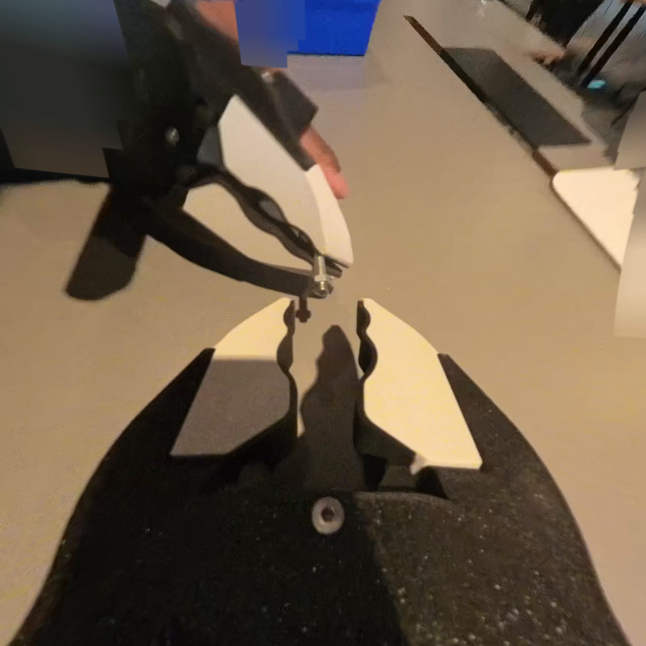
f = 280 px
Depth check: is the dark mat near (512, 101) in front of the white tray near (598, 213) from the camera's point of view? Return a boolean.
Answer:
false
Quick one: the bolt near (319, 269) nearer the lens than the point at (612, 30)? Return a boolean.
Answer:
true
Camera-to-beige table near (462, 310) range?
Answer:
Estimated at 211 mm.
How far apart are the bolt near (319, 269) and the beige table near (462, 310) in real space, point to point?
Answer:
Estimated: 127 mm.
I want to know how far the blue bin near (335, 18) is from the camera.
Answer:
I'd estimate 340 mm.
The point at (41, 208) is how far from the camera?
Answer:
Its depth is about 207 mm.
